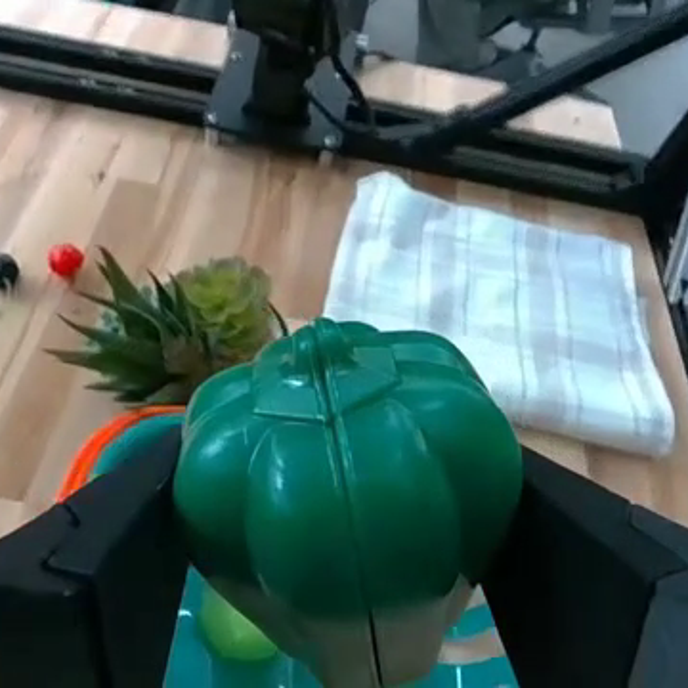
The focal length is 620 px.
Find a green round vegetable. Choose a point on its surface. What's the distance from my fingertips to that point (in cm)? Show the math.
Where the fingertips would meet: pixel (338, 457), depth ~ 11.0 cm
Green round vegetable: pixel (346, 484), depth ~ 7.1 cm
Ahead = object depth - fingertip depth = 7.1 - 11.0 = -3.9 cm
Right of the fingertips ~ -0.3 cm
Down from the fingertips ~ -0.3 cm
Straight-line distance = sqrt(ahead**2 + right**2 + down**2) = sqrt((-3.9)**2 + (-0.3)**2 + (-0.3)**2) = 3.9 cm
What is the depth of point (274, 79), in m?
0.55
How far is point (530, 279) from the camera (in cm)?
49.5
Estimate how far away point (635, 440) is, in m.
0.42
